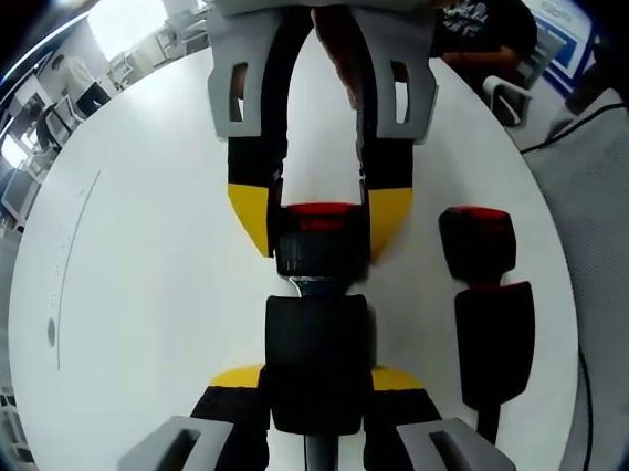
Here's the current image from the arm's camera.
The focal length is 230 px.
measured distance the spot at pixel 318,317 to the spot at pixel 220,237 (mm) = 97
nearer the camera, the spot at pixel 285,317 or the spot at pixel 222,323 = spot at pixel 285,317
farther one between the spot at pixel 149,175 and the spot at pixel 220,237 = spot at pixel 149,175
distance from camera to the spot at pixel 137,377 (mm) = 117
deeper object, the spot at pixel 167,112 vs the spot at pixel 318,317 = spot at pixel 167,112
